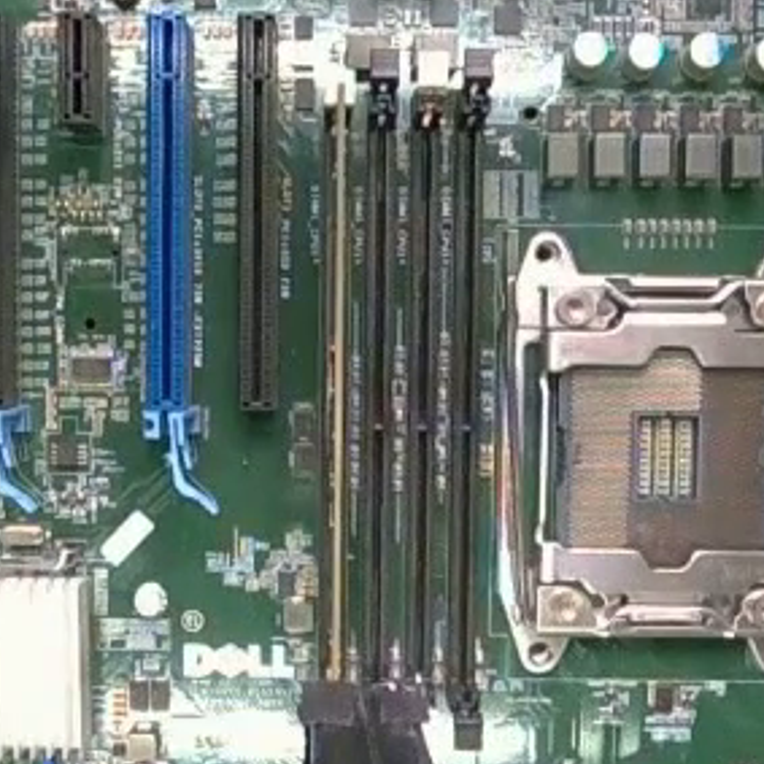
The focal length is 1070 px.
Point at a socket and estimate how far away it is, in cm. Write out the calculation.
Position in the image: (660, 452)
Edge pixels: (662, 637), (668, 278)
Apparent size = sqrt((668 - 662)^2 + (637 - 278)^2) = 359 px
Physical size ≈ 8.4 cm
Distance from the camera = focal length * physical size / apparent size = 1070 * 8.4 / 359 = 25.0 cm
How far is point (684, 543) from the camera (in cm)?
24.9
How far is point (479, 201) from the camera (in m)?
0.245
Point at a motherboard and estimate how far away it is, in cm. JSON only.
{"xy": [87, 282], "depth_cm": 25.3}
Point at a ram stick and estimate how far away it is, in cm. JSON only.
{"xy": [338, 392], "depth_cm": 25.1}
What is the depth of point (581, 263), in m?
0.250
